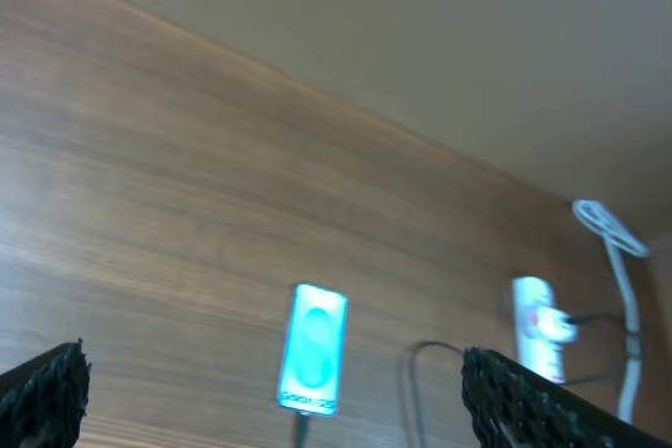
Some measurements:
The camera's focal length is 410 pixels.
Operator: How far do I need to slide sideways to line up with the phone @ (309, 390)?
Robot: Right: 3.0 cm.
Operator: What's the approach distance from the fingertips to the phone?
Robot: 26.2 cm.
Operator: The phone: does the gripper go up or down in its camera picture to point straight at it?
Robot: Down.
